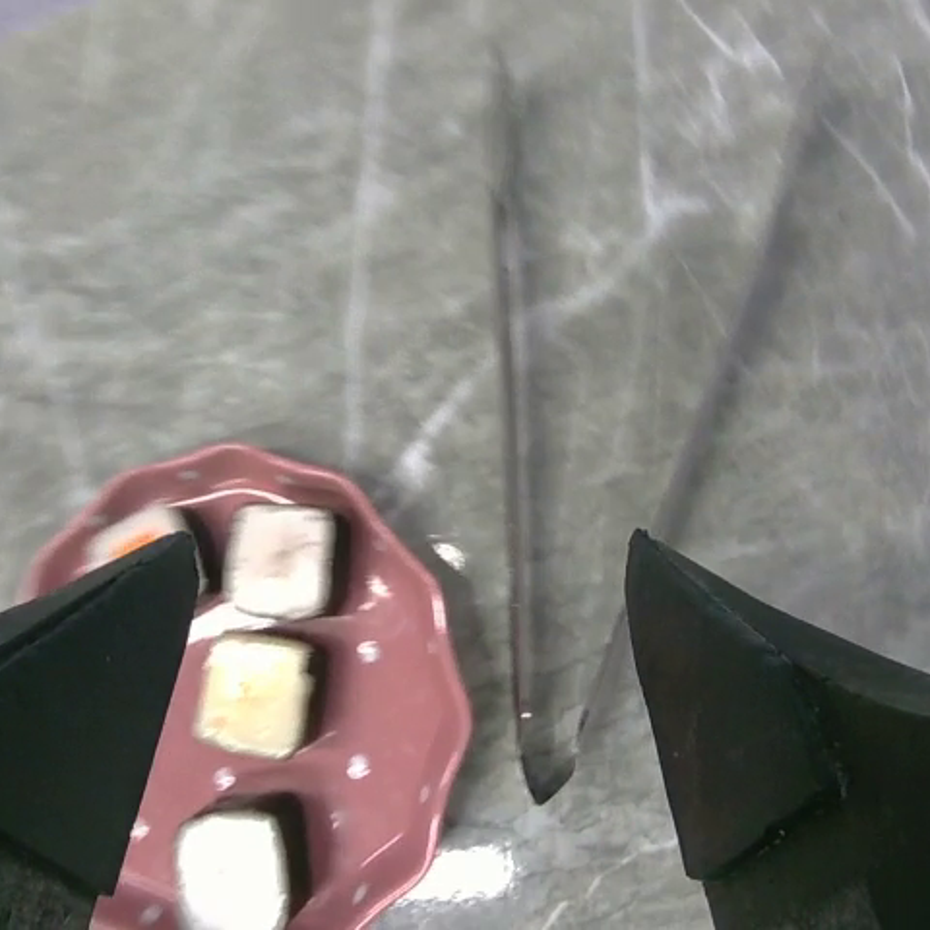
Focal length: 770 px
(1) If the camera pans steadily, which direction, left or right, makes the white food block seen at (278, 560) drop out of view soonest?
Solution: right
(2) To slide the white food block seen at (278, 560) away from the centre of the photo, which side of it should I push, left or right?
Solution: right
